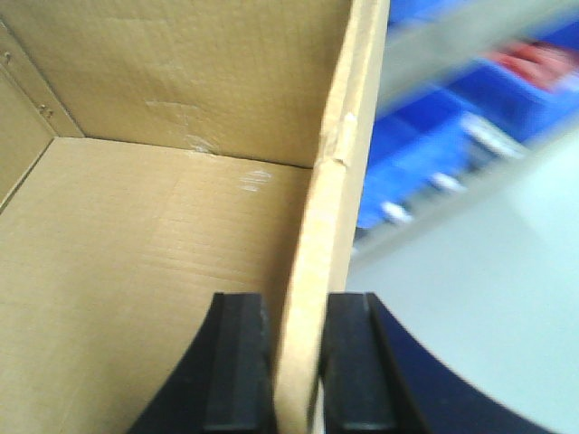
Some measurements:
Question: Estimate, in the real 3D scene, the distance from the spot at pixel <173, 255> to the spot at pixel <129, 155>. [centimeters]
Answer: 11.7

Question: Do you think the spot at pixel <209, 86> or the spot at pixel <129, 155> is closer to the camera?
Answer: spot at pixel <209, 86>

Question: Is the spot at pixel <173, 255> farther from the camera than the spot at pixel <354, 48>?
Answer: yes

Question: Which one is closer to the lens, the spot at pixel <224, 255> or the spot at pixel <194, 165>, in this image?
Answer: spot at pixel <224, 255>

Question: How much distance separates the camera from the spot at pixel <173, 198>? [centimeters]
Answer: 36.0

